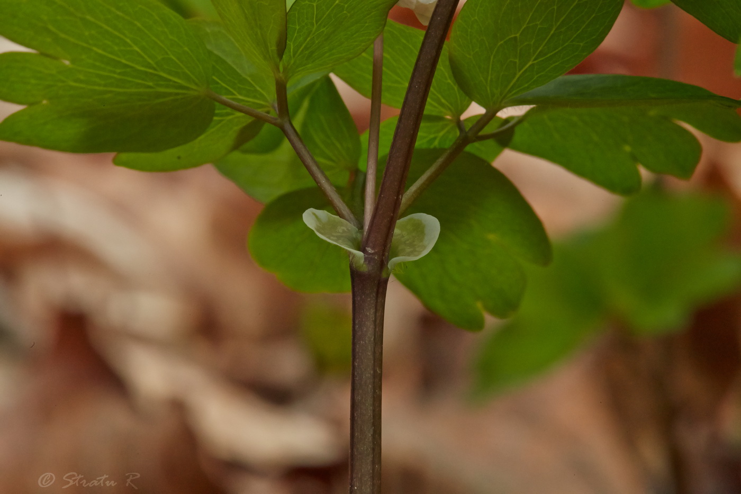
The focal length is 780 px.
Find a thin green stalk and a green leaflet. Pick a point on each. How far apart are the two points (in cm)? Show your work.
Thin green stalk: at (373, 129), depth: about 5.4 cm
Green leaflet: at (454, 254), depth: about 6.3 cm
Offset across the image: about 1.1 cm
Depth offset = 6.3 - 5.4 = 0.9 cm
Distance = sqrt(offset across the image^2 + depth offset^2) = sqrt(1.1^2 + 0.9^2) = 1.4 cm
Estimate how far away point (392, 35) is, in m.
0.058
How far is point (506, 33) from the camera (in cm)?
4.9
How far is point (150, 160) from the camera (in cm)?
6.2
